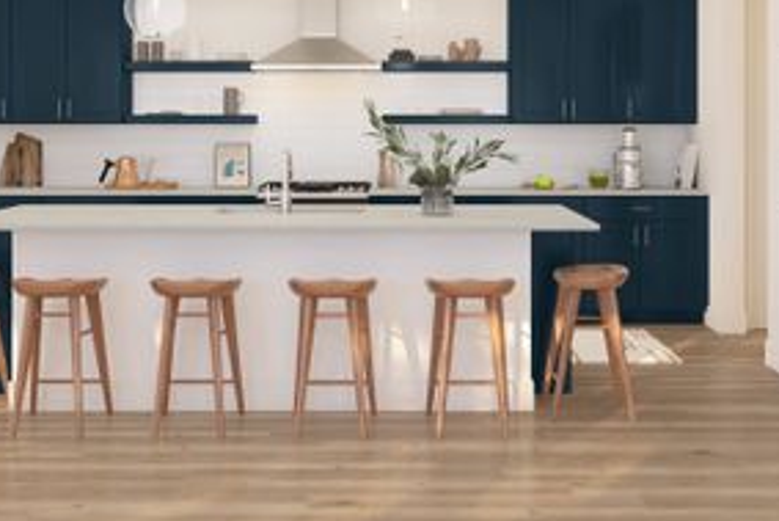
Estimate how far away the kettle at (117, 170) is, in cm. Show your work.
Edge pixels: (98, 180), (141, 180)
True span ≈ 30.6 cm
Span in pixels = 141 - 98 = 43 px
Focal length ≈ 1170 px
Distance = focal length × true span / span in pixels = 1170 × 30.6 / 43 = 832.6 cm
